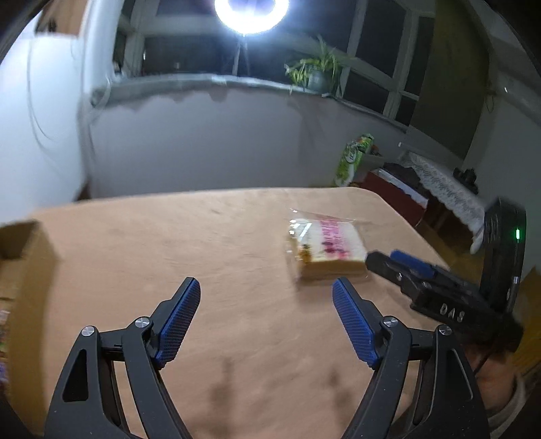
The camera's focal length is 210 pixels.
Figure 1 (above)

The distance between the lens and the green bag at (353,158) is 87.3 cm.
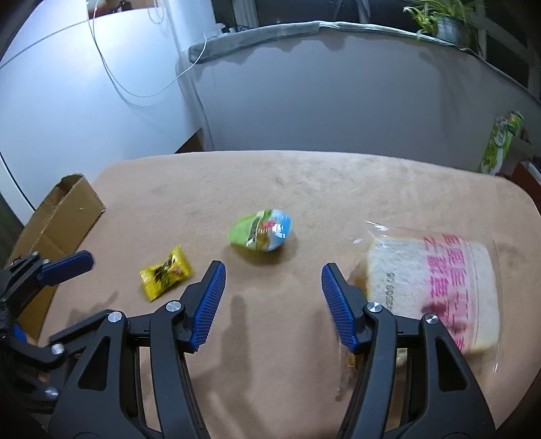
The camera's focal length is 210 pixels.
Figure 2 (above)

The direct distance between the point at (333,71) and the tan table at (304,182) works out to 47.4 cm.
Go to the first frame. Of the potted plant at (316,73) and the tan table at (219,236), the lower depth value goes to the tan table.
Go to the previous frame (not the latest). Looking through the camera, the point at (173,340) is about 7.1 cm away.
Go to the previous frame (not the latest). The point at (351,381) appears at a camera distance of 14.6 cm.
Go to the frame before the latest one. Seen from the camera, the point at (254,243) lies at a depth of 27.5 cm.
